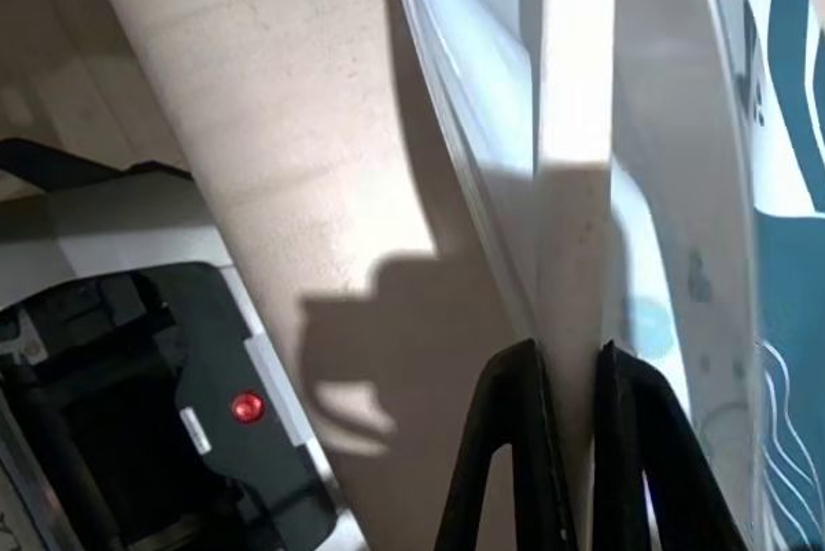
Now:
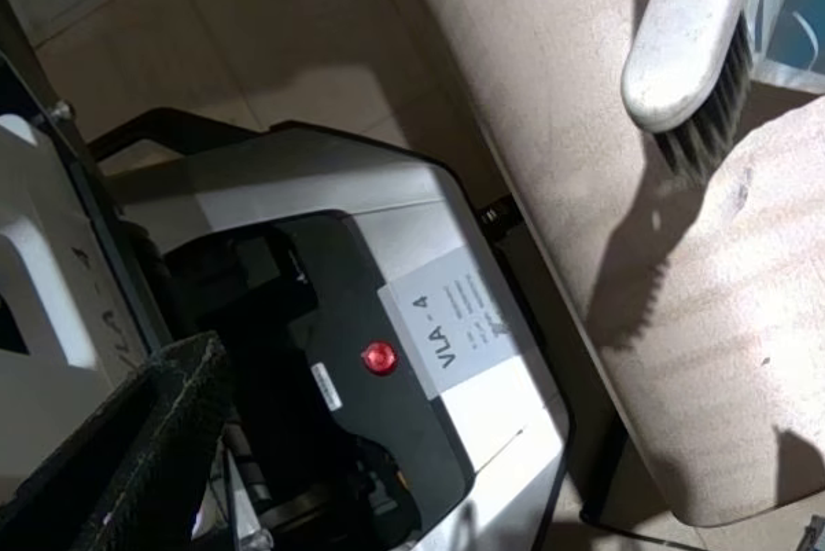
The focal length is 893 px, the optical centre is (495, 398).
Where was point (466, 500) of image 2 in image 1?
[328, 541]
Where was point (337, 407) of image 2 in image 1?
[206, 451]
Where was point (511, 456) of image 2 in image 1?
hidden
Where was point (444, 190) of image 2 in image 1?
hidden
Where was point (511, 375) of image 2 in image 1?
hidden
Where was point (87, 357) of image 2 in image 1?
out of view
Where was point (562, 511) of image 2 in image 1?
hidden
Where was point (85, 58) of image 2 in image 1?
out of view
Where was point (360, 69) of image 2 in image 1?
hidden
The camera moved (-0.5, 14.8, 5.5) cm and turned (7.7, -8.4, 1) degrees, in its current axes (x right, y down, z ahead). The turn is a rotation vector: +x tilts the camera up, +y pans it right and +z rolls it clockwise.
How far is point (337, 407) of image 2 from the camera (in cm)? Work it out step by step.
In image 1: (206, 451)
Lens distortion: small
With the camera's turn undone = (206, 451) rotated by (-7.7, 8.4, -1) degrees = (344, 573)
Shift in y = 573 - 407 = 166 px
Pixels from centre = 573 - 398 = 175 px
Depth = (focal length * move down - pixels from centre * move ahead) / shift = (893 * 14.8 - 175 * 5.5) / 166 = (13216.4 - 962.5) / 166 = 12253.9 / 166 = 73.8 cm
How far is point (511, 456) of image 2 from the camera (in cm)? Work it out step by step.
In image 1: hidden, so can't triangulate
Depth by eye: about 72.2 cm
